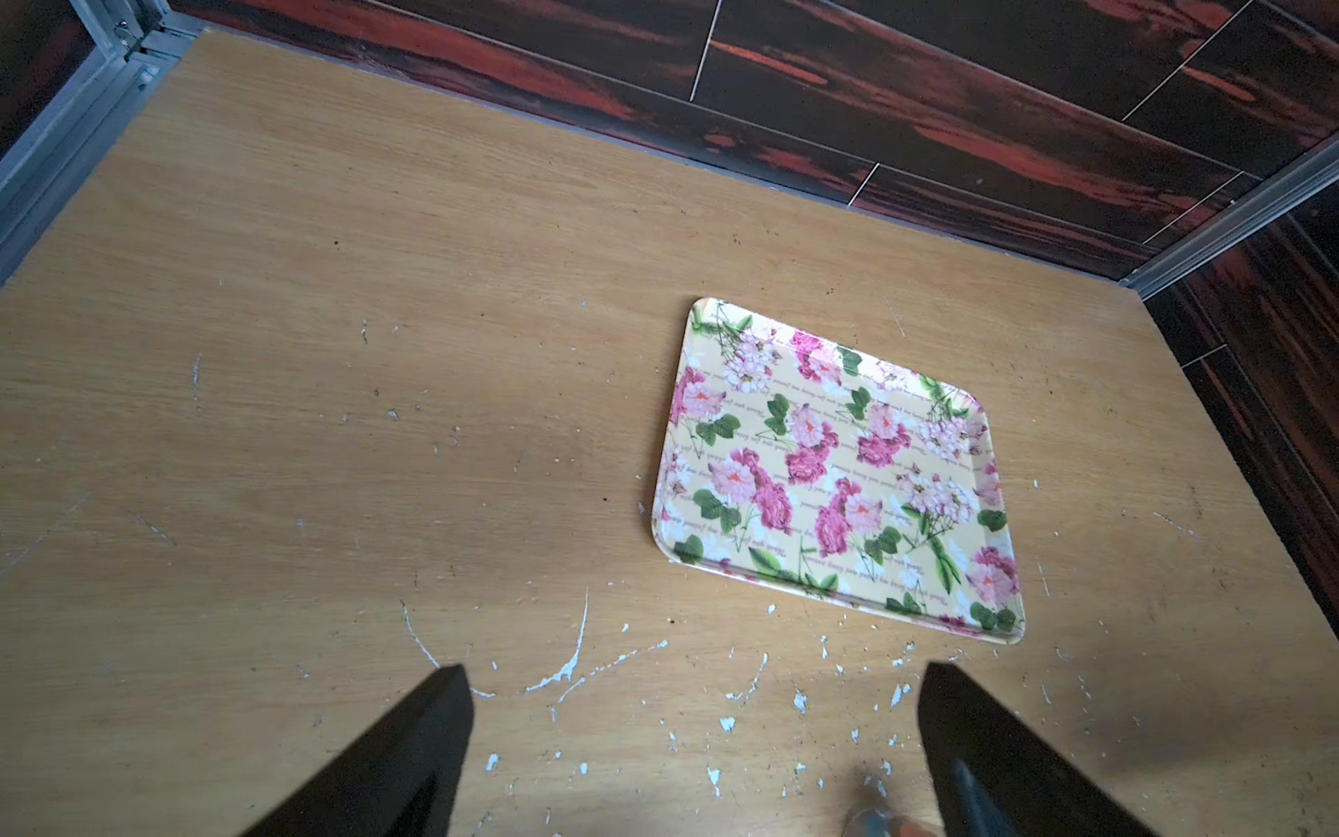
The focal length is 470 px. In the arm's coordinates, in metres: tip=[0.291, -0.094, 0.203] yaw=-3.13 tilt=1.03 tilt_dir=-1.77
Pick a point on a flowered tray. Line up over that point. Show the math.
Flowered tray: pixel (830, 480)
Going straight down, the gripper lands at: (569, 707)
Gap right in the image ~ 0.181 m
Gap up in the image ~ 0.143 m
Image right, in the arm's axes = (cos(yaw), sin(yaw)) = (cos(-3.13), sin(-3.13)) = (-1.000, -0.012)
Image up, in the arm's axes = (-sin(yaw), cos(yaw)) = (0.012, -1.000)
Move = gap right * image right + gap up * image up = 0.181 * (-1.000, -0.012) + 0.143 * (0.012, -1.000) = (-0.179, -0.145) m
Goal = tip + move = (0.291, -0.094) + (-0.179, -0.145) = (0.112, -0.239) m
Length of the move = sqrt((-0.179)**2 + (-0.145)**2) = 0.230 m
Lined up before moving (within 0.02 m)? 0.230 >= 0.02, so no
